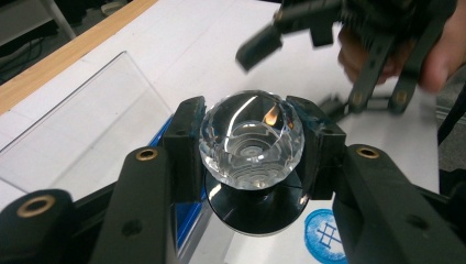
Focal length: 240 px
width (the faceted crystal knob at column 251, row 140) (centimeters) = 4.0
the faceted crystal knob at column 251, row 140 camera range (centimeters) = 9.7
